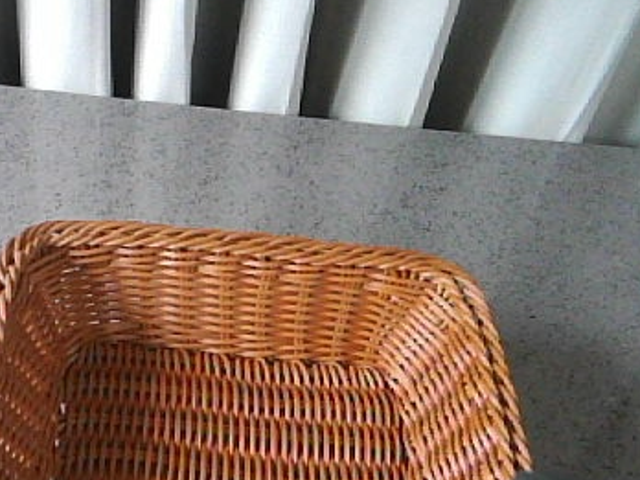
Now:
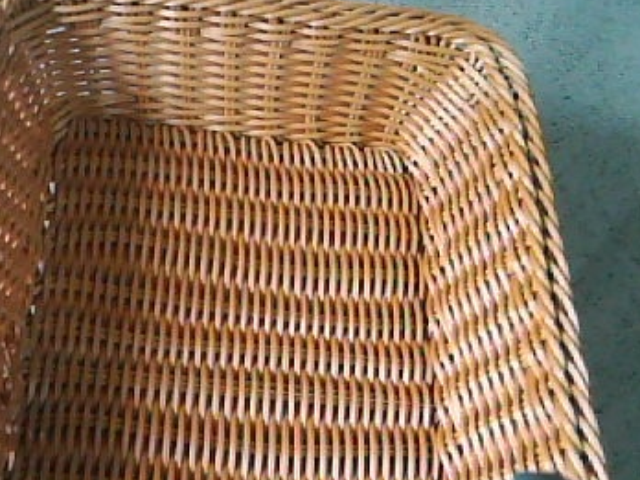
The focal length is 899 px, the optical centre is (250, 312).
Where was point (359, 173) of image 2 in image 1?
[344, 390]
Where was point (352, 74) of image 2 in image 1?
[333, 302]
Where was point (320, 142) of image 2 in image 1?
[308, 361]
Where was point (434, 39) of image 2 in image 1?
[405, 273]
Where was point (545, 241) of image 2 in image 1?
[514, 456]
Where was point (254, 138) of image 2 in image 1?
[248, 359]
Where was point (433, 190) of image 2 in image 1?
[412, 405]
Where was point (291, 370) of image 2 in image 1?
out of view
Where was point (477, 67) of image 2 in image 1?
[444, 296]
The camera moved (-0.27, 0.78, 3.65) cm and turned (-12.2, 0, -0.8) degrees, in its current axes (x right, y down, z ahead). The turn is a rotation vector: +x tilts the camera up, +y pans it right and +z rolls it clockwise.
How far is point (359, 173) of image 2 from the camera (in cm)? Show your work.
Same point in image 1: (344, 390)
Lens distortion: small
Corrected for the turn = (344, 390) rotated by (12.2, 0, 0.8) degrees = (345, 199)
Shift in y = 199 − 173 = 26 px
Pixels from centre = 199 − 312 = -113 px
Depth = (focal length × move down − pixels from centre × move ahead) / shift = (899 × 0.78 − (-113) × 3.65) / 26 = (701.22 − (-412.45)) / 26 = 1113.67 / 26 = 42.8 cm
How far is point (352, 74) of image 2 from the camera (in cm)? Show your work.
Same point in image 1: (333, 302)
Lens distortion: small
Corrected for the turn = (333, 302) rotated by (12.2, 0, 0.8) degrees = (337, 108)
Shift in y = 108 − 74 = 34 px
Pixels from centre = 108 − 312 = -204 px
Depth = (focal length × move down − pixels from centre × move ahead) / shift = (899 × 0.78 − (-204) × 3.65) / 34 = (701.22 − (-744.6)) / 34 = 1445.82 / 34 = 42.5 cm
